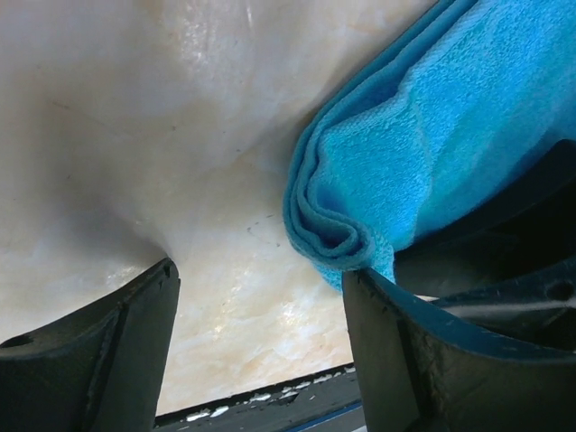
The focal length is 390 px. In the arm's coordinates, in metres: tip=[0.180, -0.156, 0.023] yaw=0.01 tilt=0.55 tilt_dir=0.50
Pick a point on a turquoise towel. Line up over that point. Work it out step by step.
Turquoise towel: pixel (503, 79)
Spot straight below the gripper: (237, 240)
Error right in the picture ≈ 0.111 m
Error up in the picture ≈ 0.057 m
Picture right, in the arm's axes = (cos(yaw), sin(yaw)) = (cos(0.01), sin(0.01)) = (1.000, 0.010)
Picture up, in the arm's axes = (-sin(yaw), cos(yaw)) = (-0.010, 1.000)
Move = error right × picture right + error up × picture up = 0.111 × (1.000, 0.010) + 0.057 × (-0.010, 1.000) = (0.110, 0.058) m
Target = tip + move = (0.180, -0.156) + (0.110, 0.058) = (0.290, -0.098) m
Distance to move = √(0.110² + 0.058²) = 0.124 m
Already lined up (within 0.02 m)? 0.124 ≥ 0.02, so no
